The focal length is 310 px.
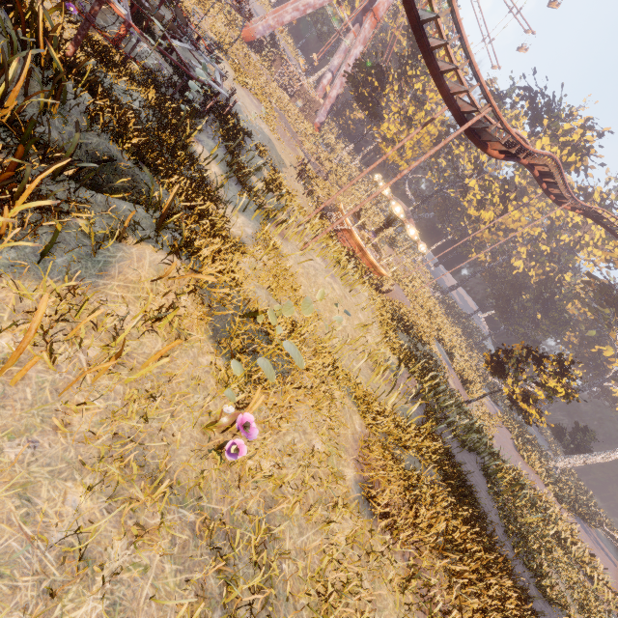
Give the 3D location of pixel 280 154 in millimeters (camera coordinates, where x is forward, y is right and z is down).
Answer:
(23922, -2205, -11998)

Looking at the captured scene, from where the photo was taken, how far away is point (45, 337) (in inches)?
147

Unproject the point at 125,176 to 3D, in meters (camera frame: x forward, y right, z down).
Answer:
(6.36, -3.78, -2.73)

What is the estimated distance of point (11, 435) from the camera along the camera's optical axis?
295 centimetres

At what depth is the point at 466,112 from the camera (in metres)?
12.3

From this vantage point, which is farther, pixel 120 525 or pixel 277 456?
pixel 277 456

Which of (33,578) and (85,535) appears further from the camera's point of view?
(85,535)

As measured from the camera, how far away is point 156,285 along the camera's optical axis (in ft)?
17.3

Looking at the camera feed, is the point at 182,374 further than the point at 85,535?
Yes

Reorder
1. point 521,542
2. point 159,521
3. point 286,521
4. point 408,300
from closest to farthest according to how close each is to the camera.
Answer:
point 159,521 → point 286,521 → point 521,542 → point 408,300

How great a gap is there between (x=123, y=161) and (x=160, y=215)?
1.74 metres

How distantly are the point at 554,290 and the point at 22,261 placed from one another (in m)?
72.4

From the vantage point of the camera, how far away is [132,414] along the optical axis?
3896 mm

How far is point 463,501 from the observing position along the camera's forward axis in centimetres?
918

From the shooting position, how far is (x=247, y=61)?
3384 centimetres

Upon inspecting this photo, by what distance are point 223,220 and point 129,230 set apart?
21.3 feet

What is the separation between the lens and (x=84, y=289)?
4.43 meters

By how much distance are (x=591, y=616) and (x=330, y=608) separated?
13916 mm

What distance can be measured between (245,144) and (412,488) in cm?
1867

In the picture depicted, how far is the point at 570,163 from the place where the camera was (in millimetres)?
43500

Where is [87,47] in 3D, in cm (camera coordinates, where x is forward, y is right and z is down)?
(952, -683, -805)

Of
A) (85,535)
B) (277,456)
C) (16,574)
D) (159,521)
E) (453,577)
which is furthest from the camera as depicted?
(453,577)

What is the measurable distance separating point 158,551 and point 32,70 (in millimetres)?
7289
